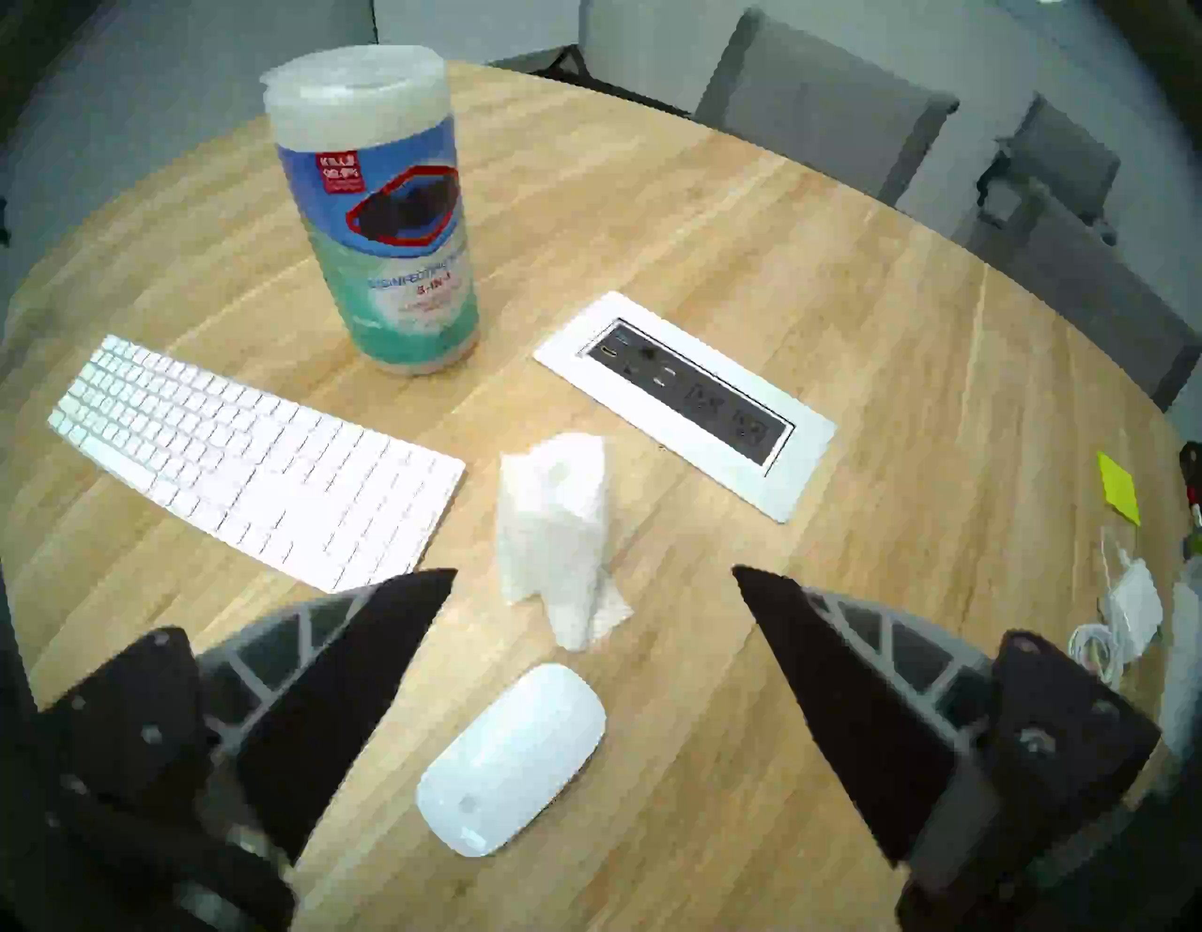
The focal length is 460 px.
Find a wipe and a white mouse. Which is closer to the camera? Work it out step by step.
Wipe: at (552, 512), depth ≈ 24.9 cm
White mouse: at (511, 762), depth ≈ 22.2 cm
Depths: 22.2 < 24.9
Closer to the camera: white mouse
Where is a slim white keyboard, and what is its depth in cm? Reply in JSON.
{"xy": [327, 500], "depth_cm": 29.8}
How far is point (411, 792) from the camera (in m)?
0.22
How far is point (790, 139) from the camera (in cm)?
77.9
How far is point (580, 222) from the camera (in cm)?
50.7
